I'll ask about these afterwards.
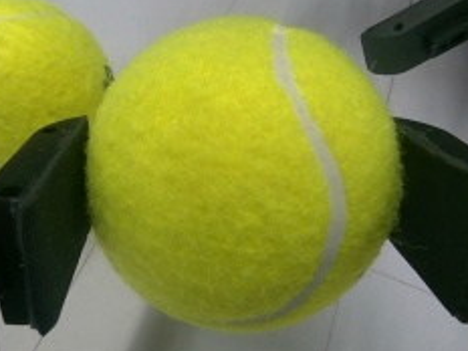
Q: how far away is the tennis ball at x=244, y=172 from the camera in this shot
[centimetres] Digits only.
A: 7.7
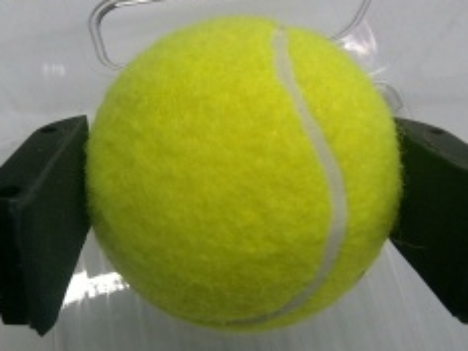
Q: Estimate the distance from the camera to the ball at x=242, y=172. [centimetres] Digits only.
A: 7.7
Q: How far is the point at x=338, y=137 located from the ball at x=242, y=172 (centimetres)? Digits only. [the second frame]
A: 1.9
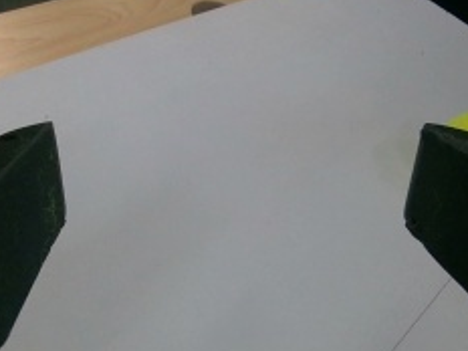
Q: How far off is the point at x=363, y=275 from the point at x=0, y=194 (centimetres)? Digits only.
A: 24.1
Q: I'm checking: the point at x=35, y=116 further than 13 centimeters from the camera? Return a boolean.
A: True
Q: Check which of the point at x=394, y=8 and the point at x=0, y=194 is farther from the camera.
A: point at x=394, y=8
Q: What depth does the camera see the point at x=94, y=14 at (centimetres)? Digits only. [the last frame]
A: 41.1
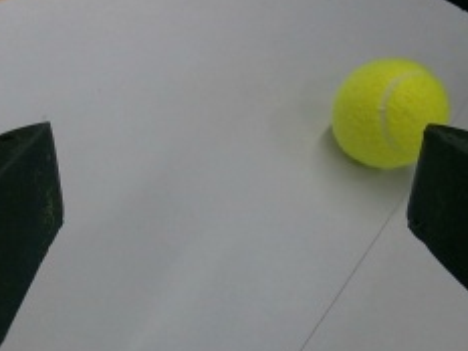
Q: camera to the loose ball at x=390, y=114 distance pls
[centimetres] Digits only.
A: 24.8
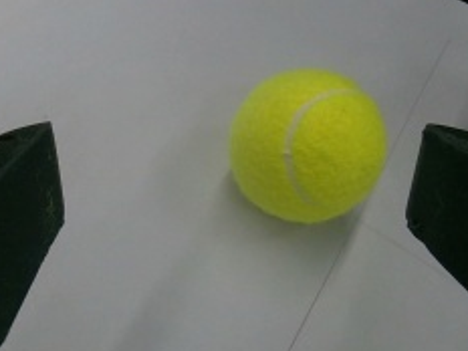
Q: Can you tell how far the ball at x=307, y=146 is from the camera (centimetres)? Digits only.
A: 16.4
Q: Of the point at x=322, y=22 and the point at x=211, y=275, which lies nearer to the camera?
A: point at x=211, y=275
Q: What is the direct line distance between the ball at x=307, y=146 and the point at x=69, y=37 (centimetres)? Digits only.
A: 16.4
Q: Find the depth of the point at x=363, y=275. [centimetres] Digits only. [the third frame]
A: 27.4
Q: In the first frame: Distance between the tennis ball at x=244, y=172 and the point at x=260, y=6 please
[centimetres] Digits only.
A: 19.5
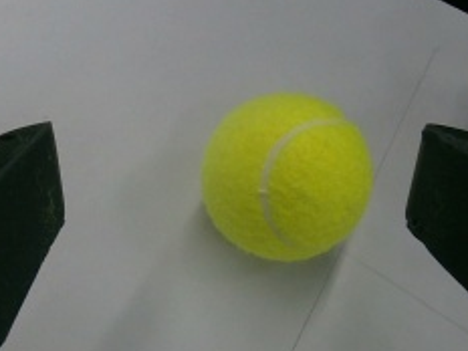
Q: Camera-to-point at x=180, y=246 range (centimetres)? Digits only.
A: 18.7
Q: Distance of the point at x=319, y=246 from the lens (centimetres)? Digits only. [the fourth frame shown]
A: 24.7
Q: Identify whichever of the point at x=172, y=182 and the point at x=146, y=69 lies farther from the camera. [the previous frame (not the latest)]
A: point at x=146, y=69
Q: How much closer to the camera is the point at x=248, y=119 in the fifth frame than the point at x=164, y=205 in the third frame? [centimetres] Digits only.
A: 9.2
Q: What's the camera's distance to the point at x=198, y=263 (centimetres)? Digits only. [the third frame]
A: 25.1
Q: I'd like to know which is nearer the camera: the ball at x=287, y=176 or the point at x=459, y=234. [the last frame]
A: point at x=459, y=234
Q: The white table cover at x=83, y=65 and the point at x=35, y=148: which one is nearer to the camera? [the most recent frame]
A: point at x=35, y=148
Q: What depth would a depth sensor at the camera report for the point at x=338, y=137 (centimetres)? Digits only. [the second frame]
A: 8.1
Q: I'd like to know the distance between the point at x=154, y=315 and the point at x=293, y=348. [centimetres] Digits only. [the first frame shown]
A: 5.0
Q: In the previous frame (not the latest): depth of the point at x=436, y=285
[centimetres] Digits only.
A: 21.1
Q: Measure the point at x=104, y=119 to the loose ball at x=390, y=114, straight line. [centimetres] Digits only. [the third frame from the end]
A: 16.6
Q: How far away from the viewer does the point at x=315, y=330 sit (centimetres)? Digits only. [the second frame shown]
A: 15.3
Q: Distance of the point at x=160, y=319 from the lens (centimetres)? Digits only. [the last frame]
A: 16.8
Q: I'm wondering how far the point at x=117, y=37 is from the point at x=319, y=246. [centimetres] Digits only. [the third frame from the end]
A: 20.1
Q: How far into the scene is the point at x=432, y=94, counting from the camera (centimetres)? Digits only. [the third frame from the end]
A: 25.1
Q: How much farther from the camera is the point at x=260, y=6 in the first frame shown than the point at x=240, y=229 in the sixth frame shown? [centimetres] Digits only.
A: 8.7
